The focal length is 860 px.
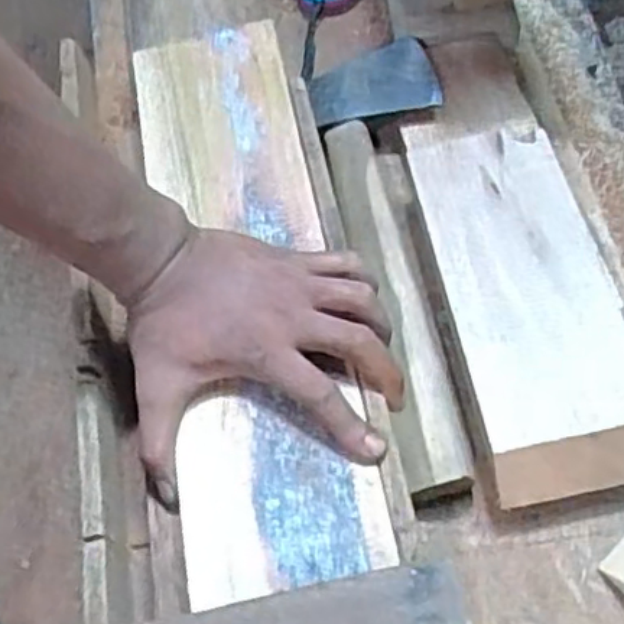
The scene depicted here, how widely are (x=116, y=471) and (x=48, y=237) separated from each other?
16.1 cm

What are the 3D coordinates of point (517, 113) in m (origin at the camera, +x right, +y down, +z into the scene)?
(0.163, -0.158, 0.658)

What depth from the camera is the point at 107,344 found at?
1.810 feet

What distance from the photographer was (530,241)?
57.1 cm

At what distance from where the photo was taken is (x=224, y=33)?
0.627 m

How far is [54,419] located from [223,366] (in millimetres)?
865

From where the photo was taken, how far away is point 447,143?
627 millimetres

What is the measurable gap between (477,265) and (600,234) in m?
0.128

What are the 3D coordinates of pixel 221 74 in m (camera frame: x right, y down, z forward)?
(-0.063, -0.169, 0.607)

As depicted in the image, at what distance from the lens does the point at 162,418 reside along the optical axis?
1.563 ft

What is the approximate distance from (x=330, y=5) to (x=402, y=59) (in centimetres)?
13.1

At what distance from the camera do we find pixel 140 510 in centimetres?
51.1

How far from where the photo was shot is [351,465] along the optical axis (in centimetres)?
45.8

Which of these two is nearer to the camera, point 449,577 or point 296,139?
point 449,577

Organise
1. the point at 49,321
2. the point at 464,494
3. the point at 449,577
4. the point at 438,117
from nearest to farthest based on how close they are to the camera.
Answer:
the point at 449,577, the point at 464,494, the point at 438,117, the point at 49,321

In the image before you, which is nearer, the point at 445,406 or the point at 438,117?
the point at 445,406

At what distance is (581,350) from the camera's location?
526 millimetres

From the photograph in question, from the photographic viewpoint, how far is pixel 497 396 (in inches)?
20.27

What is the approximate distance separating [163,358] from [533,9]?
0.500 meters

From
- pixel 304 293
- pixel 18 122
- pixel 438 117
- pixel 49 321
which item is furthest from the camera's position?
pixel 49 321

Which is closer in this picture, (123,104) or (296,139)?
(296,139)

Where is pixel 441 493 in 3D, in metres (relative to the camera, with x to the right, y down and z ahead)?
(0.079, 0.110, 0.523)

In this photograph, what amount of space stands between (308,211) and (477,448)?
0.189 meters
